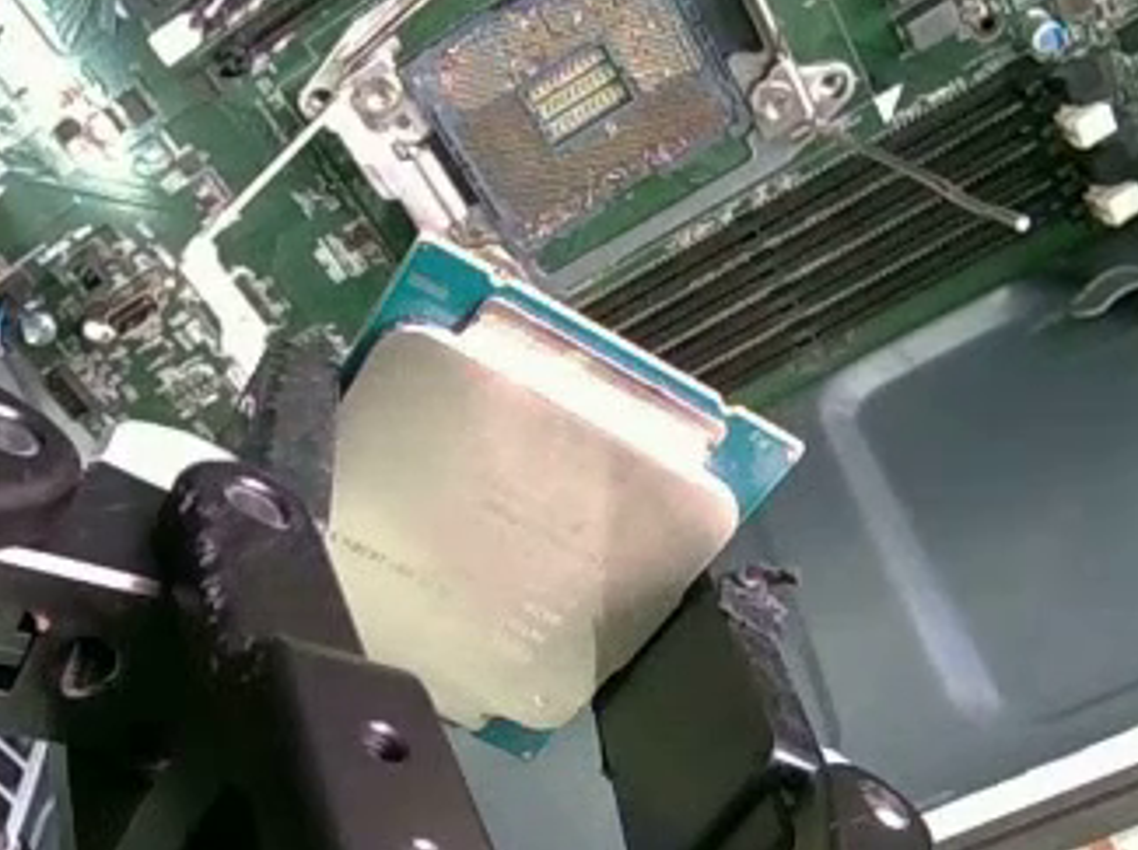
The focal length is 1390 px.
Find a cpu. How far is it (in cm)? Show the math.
Pixel: (498, 487)
Edges: (352, 350), (664, 615)
Apparent size = sqrt((664 - 352)^2 + (615 - 350)^2) = 409 px
Real size ≈ 4.4 cm
Distance = focal length * real size / apparent size = 1390 * 4.4 / 409 = 15.0 cm
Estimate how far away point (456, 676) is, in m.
0.158
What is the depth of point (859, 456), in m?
0.311
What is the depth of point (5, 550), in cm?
10.0
